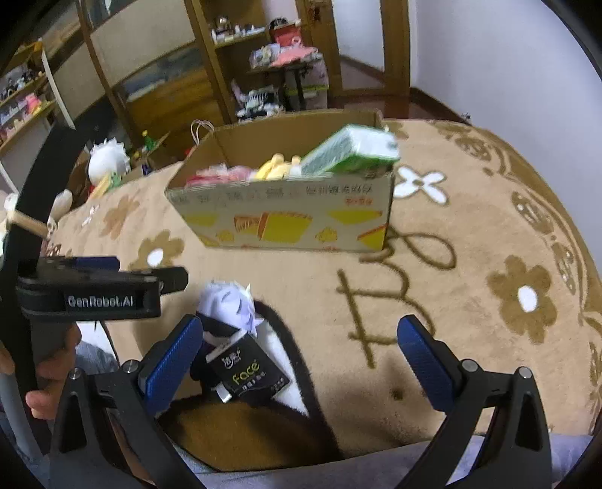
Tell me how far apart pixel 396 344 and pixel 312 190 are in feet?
0.540

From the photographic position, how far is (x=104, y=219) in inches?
17.23

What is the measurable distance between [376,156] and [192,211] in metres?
0.204

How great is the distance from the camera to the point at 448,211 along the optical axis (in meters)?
0.262

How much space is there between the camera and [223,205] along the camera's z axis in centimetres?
23.1

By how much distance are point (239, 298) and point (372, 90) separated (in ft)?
7.080

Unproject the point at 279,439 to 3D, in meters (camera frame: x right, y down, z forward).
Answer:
(-0.019, 0.178, 0.164)

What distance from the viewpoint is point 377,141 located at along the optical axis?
0.157m

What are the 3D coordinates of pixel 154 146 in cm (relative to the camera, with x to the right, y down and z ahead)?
(-78.2, -55.7, 98.1)

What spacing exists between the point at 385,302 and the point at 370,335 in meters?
0.037

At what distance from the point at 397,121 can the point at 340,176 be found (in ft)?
1.241

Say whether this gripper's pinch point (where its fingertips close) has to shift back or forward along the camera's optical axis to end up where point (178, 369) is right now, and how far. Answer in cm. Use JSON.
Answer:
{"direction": "back", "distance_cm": 5.3}

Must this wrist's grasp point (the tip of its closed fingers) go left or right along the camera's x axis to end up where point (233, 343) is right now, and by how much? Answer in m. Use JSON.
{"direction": "left", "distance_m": 0.056}

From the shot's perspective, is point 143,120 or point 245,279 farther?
point 143,120

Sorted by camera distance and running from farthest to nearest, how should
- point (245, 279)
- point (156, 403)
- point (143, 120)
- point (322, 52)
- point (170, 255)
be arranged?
point (322, 52) > point (143, 120) > point (170, 255) > point (245, 279) > point (156, 403)

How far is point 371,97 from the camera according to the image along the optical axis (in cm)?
166.7

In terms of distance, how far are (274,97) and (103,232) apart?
128.6cm

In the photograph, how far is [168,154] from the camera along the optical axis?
1.099 m

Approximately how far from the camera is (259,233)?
26.5cm

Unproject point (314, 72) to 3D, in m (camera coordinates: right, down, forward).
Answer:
(0.091, -1.139, 1.165)

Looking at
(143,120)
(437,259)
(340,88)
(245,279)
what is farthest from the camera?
(340,88)

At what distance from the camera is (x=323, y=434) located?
6.37 inches

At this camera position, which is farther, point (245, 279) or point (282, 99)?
point (282, 99)

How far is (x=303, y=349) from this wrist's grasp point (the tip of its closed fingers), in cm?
10.4

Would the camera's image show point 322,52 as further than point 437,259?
Yes

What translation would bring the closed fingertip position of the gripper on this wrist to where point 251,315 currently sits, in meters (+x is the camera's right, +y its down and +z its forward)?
(-0.046, 0.023, 0.075)

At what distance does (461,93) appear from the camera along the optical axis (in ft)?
3.423
